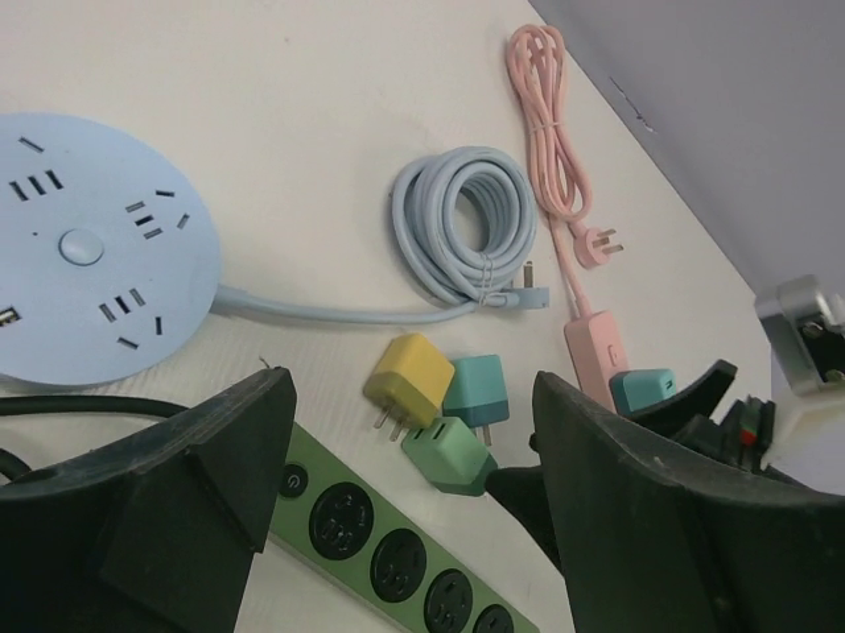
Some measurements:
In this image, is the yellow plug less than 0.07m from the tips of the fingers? No.
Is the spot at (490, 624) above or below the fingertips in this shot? Below.
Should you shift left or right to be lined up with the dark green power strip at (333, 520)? Left.
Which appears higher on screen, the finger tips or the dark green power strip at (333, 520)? The finger tips.
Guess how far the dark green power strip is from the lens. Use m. Roughly 0.250m.
